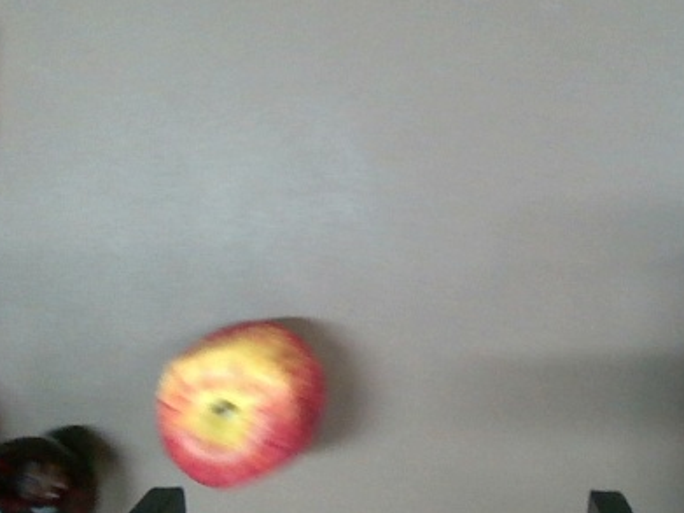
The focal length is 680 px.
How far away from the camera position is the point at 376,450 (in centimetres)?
34.2

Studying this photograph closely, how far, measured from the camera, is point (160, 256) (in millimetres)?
361

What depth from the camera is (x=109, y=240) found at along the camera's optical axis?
1.201 ft

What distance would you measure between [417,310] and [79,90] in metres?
0.20

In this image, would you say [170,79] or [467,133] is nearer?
[467,133]

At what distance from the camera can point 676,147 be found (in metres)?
0.30

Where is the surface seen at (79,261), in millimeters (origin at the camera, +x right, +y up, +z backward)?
(-134, -3, -370)

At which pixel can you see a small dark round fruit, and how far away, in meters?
(25, 498), 0.331 meters

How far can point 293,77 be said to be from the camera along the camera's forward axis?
34.0 centimetres

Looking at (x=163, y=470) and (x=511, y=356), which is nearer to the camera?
(x=511, y=356)

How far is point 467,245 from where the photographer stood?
0.33 meters

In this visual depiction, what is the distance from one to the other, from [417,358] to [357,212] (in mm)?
78

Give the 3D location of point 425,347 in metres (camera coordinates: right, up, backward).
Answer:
(0.042, -0.045, -0.333)

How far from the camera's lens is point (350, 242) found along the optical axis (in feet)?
1.11

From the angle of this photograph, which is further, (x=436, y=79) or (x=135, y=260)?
(x=135, y=260)

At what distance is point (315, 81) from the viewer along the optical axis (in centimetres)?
33.8

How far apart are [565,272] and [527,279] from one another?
19 mm

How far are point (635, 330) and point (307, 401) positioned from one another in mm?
159
